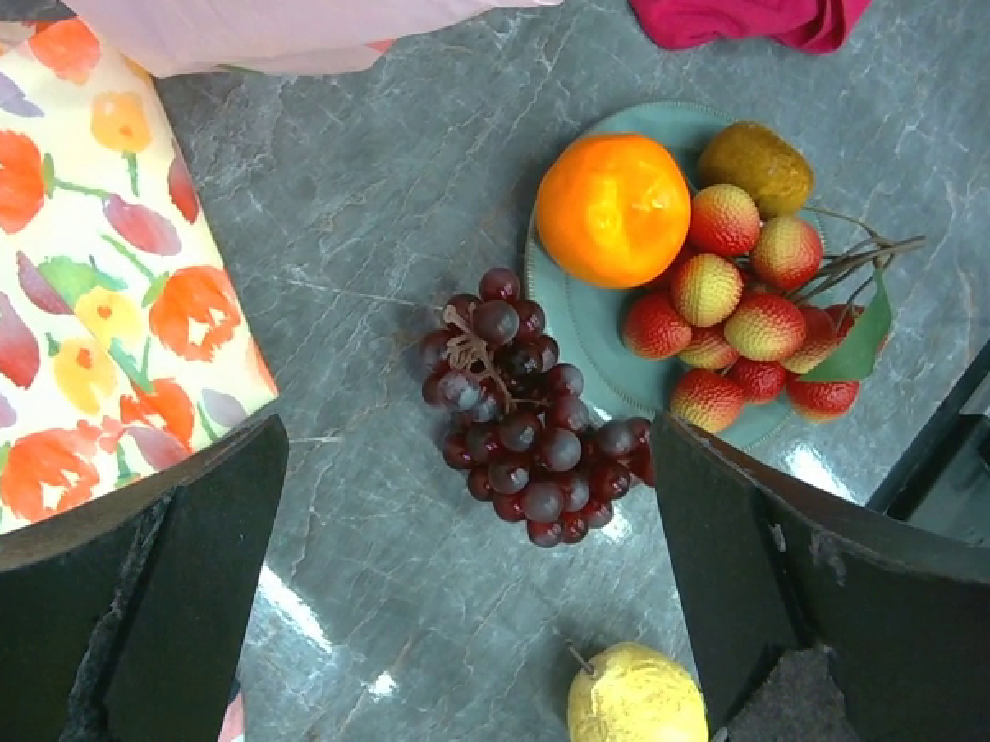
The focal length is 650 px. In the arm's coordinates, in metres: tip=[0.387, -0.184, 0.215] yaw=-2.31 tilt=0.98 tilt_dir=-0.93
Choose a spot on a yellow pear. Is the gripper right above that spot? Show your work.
Yellow pear: at (631, 693)
Going straight down, the gripper lands at: (366, 412)
Offset right in the picture ≈ 0.129 m
Offset up in the picture ≈ -0.143 m
Picture right, in the arm's axes = (cos(yaw), sin(yaw)) = (cos(-2.31), sin(-2.31)) = (-0.674, -0.739)
Picture up, in the arm's axes = (-sin(yaw), cos(yaw)) = (0.739, -0.674)
Move = offset right × picture right + offset up × picture up = 0.129 × (-0.674, -0.739) + (-0.143) × (0.739, -0.674) = (-0.193, 0.001) m
New position = tip + move = (0.387, -0.184) + (-0.193, 0.001) = (0.194, -0.183) m
Length of the move = √((-0.193)² + 0.001²) = 0.193 m
Lined up (within 0.02 m)? 0.193 ≥ 0.02, so no
